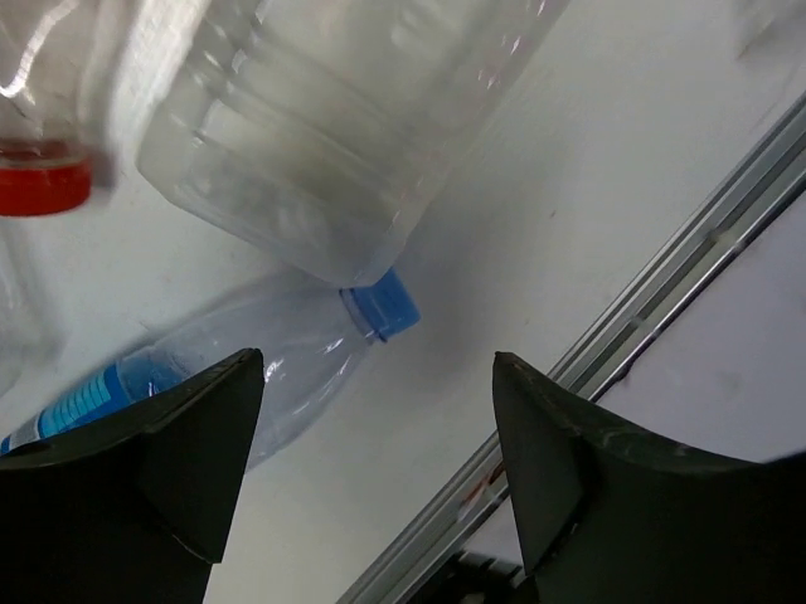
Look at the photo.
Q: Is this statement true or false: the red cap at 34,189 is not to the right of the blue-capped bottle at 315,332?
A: true
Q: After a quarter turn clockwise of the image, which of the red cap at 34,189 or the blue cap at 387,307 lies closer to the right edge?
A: the red cap
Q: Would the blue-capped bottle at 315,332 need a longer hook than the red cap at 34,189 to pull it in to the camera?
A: yes
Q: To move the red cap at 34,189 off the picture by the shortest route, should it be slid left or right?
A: left
